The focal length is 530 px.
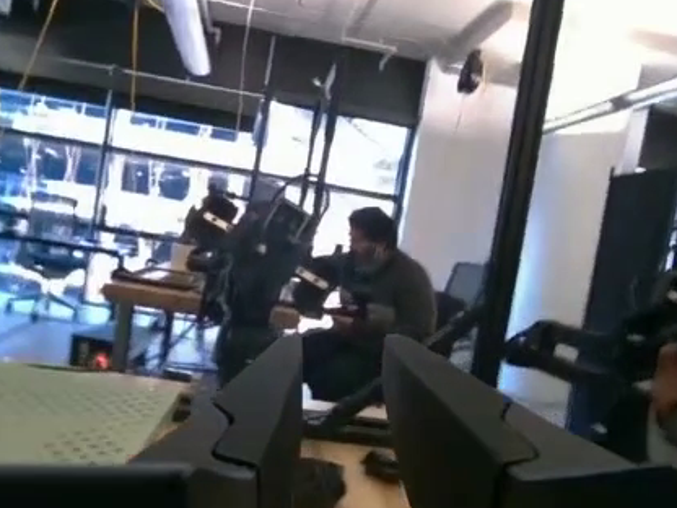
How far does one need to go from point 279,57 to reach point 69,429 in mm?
4512

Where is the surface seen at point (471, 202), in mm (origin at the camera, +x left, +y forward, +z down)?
(-1059, 4353, -409)

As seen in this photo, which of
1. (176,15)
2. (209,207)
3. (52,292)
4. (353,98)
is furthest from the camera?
(353,98)

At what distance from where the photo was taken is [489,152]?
4.39m

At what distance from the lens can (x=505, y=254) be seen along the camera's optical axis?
2.556 feet

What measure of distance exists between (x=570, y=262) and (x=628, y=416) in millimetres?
3303

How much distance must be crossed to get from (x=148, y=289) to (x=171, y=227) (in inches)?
94.22

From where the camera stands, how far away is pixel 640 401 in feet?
2.72

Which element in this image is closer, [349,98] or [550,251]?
[550,251]

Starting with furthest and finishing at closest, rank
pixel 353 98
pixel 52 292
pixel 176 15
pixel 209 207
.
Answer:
1. pixel 353 98
2. pixel 52 292
3. pixel 176 15
4. pixel 209 207

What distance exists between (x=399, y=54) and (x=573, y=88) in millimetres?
1416

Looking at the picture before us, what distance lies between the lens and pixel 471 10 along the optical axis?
12.517 ft

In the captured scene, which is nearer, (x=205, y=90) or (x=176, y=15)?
(x=176, y=15)

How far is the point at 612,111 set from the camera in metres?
3.95

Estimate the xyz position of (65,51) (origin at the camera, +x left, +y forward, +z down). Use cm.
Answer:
(222.2, 416.4, -165.3)

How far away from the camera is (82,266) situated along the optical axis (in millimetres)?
4138

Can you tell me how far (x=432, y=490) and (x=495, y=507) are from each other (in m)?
0.02

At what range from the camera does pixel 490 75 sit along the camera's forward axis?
14.566 feet

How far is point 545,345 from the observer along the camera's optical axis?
930 mm

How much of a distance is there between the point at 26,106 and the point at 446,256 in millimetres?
3626

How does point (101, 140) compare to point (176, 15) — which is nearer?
point (176, 15)

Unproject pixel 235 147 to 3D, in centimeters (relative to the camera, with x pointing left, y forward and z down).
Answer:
(87.0, 439.4, -89.1)

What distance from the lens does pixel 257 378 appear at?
0.270ft
